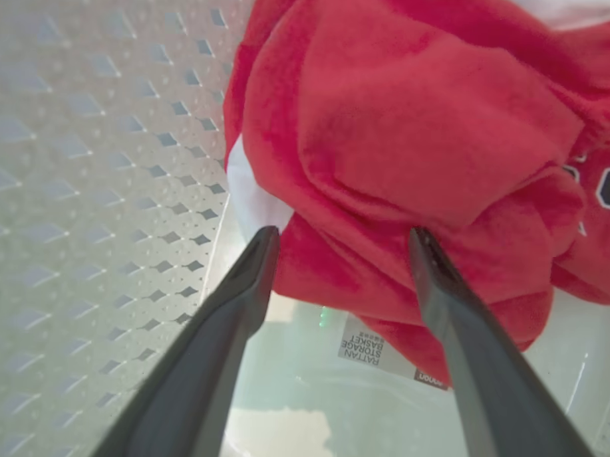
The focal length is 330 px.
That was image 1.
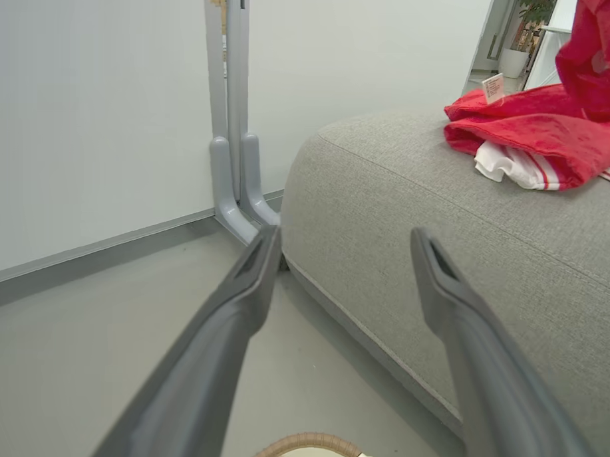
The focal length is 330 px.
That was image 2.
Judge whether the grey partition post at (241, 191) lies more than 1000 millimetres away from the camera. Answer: no
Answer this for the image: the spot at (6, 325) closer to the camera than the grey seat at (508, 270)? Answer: no
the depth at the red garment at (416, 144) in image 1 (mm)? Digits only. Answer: 89
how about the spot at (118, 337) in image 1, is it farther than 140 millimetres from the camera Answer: no
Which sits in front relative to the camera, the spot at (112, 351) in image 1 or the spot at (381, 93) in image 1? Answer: spot at (381, 93) in image 1
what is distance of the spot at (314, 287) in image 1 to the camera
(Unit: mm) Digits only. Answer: 117
